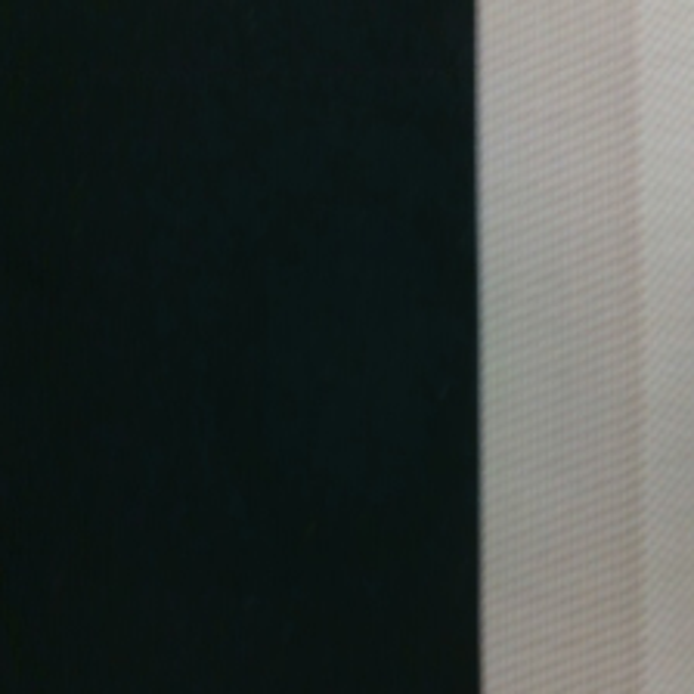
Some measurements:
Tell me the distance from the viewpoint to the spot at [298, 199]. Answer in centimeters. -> Around 20.4 cm
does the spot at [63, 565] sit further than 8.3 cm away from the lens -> Yes
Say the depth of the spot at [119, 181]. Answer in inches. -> Around 8.1 in
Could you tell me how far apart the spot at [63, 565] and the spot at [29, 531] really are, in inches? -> Around 0.4 in
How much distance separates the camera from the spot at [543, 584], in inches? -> Around 7.9 in
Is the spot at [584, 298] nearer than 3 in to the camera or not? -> No
